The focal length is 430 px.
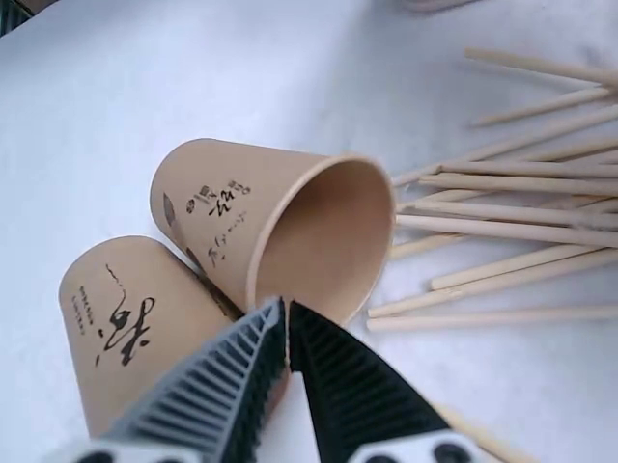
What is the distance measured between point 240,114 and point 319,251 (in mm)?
114

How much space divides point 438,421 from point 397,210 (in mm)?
130

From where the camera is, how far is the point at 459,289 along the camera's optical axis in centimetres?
18.0

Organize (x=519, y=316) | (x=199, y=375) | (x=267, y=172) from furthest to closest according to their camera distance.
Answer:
1. (x=519, y=316)
2. (x=267, y=172)
3. (x=199, y=375)

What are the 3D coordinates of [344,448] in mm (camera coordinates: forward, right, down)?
(79, 6, 39)

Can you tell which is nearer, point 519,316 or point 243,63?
point 519,316

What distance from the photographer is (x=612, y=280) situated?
0.164 m

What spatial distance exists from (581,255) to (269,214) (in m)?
0.128

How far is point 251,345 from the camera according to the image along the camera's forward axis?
10.5 centimetres

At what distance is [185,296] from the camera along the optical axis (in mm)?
158

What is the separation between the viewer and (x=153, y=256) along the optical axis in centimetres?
18.1

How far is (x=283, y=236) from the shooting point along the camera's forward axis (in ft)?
0.677

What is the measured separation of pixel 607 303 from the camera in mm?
162

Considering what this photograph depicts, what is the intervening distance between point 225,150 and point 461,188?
0.106m

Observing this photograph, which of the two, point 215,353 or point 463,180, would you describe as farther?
point 463,180

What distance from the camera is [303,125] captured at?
0.242 m

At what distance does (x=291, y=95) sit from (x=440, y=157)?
0.322 ft

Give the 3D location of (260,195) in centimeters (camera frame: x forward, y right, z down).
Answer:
(13.3, -1.5, -1.1)

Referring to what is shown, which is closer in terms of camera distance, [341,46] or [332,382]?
[332,382]

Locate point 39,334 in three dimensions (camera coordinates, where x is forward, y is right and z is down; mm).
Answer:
(252, -155, 59)

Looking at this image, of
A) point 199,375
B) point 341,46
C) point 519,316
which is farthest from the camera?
point 341,46

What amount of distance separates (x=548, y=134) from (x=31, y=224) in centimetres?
31.1

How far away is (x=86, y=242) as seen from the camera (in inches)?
10.51
